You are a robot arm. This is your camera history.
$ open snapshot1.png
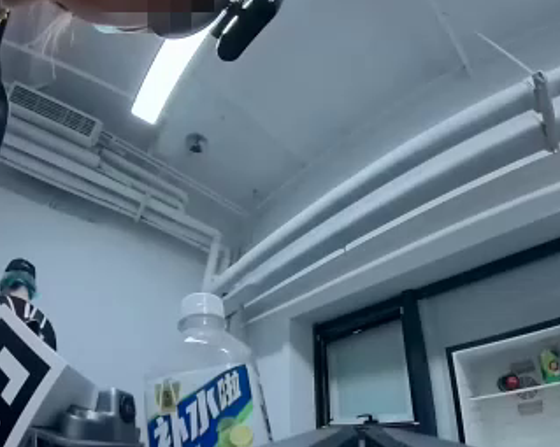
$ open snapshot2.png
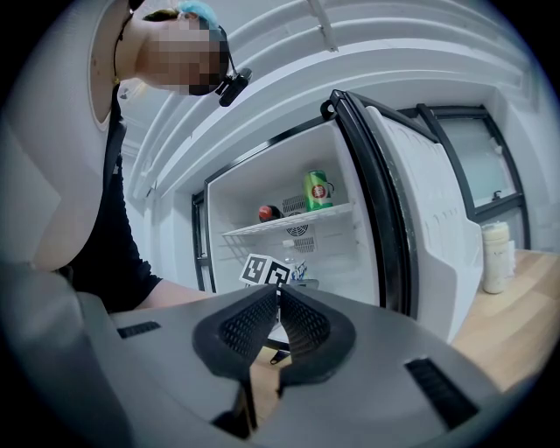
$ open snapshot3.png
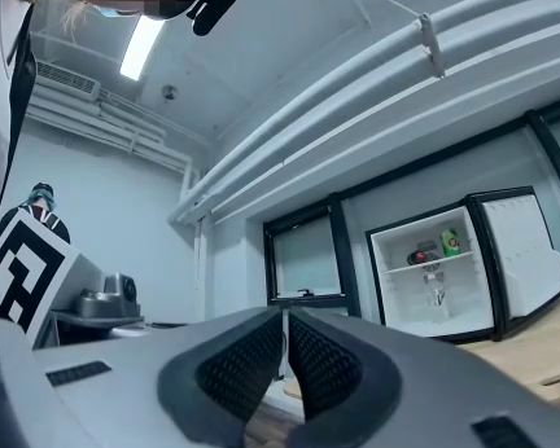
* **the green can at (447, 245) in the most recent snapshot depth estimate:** 2.0 feet
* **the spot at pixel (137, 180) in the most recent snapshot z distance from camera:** 7.1 feet
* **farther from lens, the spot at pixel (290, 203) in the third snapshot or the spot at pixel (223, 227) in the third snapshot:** The spot at pixel (223, 227) in the third snapshot
